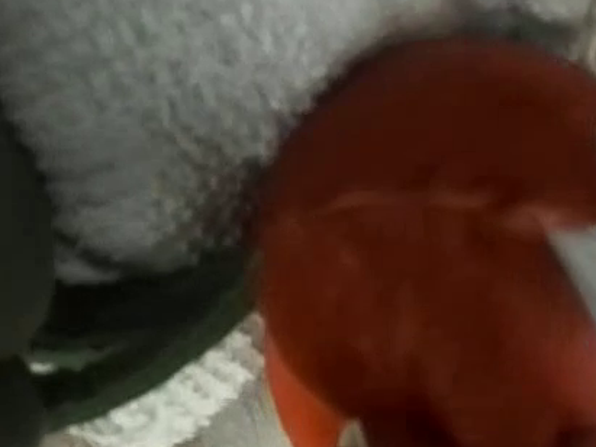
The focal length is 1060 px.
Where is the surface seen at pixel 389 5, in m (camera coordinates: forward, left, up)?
(0.148, -0.012, 0.030)

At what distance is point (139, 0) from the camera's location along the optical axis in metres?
0.139

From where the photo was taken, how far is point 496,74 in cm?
14.0

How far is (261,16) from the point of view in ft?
0.463

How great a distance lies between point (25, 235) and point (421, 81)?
0.056 metres

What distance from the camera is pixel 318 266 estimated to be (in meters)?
0.134

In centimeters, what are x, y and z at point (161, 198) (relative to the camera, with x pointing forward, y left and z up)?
(14.9, 1.9, 0.3)

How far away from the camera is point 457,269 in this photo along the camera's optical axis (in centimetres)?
13.0

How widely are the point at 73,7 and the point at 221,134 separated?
1.00 inches

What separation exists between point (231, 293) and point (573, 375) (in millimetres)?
55

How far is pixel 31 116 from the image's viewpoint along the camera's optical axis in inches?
5.59

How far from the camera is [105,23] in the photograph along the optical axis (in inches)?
5.47

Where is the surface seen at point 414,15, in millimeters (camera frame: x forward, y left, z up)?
(151, -16, 29)

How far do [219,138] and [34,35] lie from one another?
2.8 centimetres

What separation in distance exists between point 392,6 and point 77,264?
0.058 meters

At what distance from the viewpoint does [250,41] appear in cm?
14.2

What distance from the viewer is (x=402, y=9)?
0.150m
